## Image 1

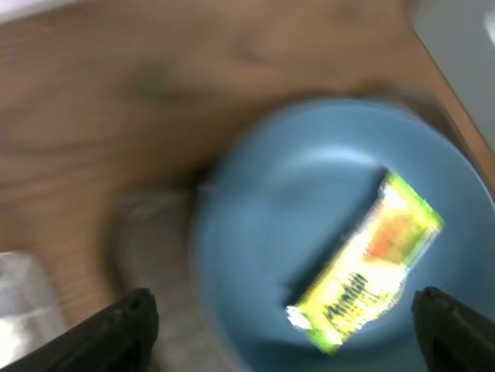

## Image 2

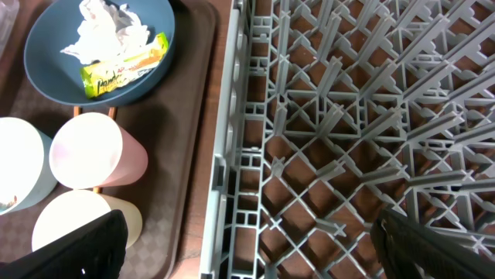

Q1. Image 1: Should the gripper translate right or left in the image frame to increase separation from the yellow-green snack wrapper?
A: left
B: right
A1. A: left

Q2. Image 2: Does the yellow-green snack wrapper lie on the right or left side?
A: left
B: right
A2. A: left

